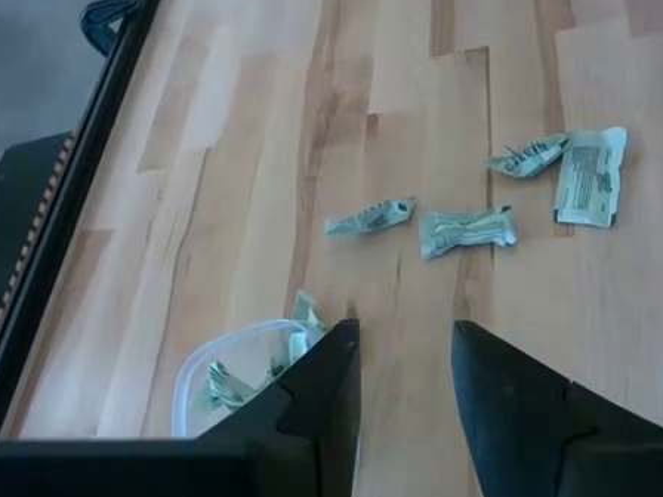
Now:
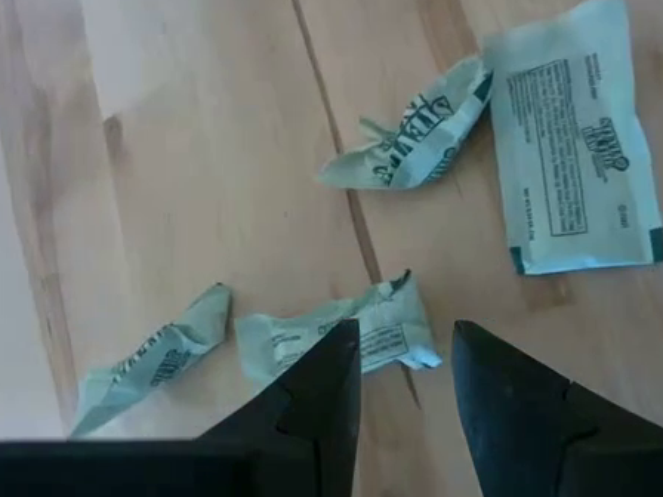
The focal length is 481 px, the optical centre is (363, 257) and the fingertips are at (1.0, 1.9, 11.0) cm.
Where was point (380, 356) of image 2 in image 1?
[487, 231]
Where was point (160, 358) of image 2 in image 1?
[374, 217]
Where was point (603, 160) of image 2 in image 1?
[602, 186]
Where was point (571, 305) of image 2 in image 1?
[572, 237]
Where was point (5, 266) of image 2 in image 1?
[283, 167]
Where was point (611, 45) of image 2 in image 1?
[618, 146]
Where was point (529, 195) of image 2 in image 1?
[568, 191]
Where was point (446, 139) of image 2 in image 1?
[541, 159]
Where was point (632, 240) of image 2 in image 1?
[604, 216]
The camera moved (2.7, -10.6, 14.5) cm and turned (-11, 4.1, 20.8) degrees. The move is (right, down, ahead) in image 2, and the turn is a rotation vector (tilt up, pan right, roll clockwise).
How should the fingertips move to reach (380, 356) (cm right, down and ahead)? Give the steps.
Match in image 1: (487, 231)
Lens distortion: small
Corrected for the turn = (487, 231) rotated by (11, -4.1, -20.8) degrees = (421, 102)
Parallax in y = 102 − 356 = -254 px
Pixels from centre = 102 − 257 = -155 px
Depth = (focal length × move down − pixels from centre × move ahead) / parallax = (481 × (-10.6) − (-155) × 14.5) / (-254) = (-5098.6 − (-2247.5)) / (-254) = -2851.1 / (-254) = 11.2 cm
Right of the camera = (x − centre x) × depth / focal length = (380 − 363) × 11.2 / 481 = 0.4 cm
Down from the camera = (y − centre y) × depth / focal length = (356 − 257) × 11.2 / 481 = 2.3 cm
Offset = (right, down, depth) − fingertips = (0.4, 2.3, 11.2) − (1.0, 1.9, 11.0) = (-0.6, 0.4, 0.2) cm
Would the fingertips close on that exact spot? yes
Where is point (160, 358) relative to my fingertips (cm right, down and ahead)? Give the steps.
Match in image 1: (374, 217)
Lens distortion: small
Corrected for the turn = (374, 217) rotated by (11, -4.1, -20.8) degrees = (307, 128)
Parallax in y = 128 − 358 = -230 px
Pixels from centre = 128 − 257 = -129 px
Depth = (focal length × move down − pixels from centre × move ahead) / parallax = (481 × (-10.6) − (-129) × 14.5) / (-230) = (-5098.6 − (-1870.5)) / (-230) = -3228.1 / (-230) = 14.0 cm
Right of the camera = (x − centre x) × depth / focal length = (160 − 363) × 14.0 / 481 = -5.9 cm
Down from the camera = (y − centre y) × depth / focal length = (358 − 257) × 14.0 / 481 = 2.9 cm
Offset = (right, down, depth) − fingertips = (-5.9, 2.9, 14.0) − (1.0, 1.9, 11.0) = (-6.9, 1.0, 3.0) cm
Would the fingertips close on that exact spot? no
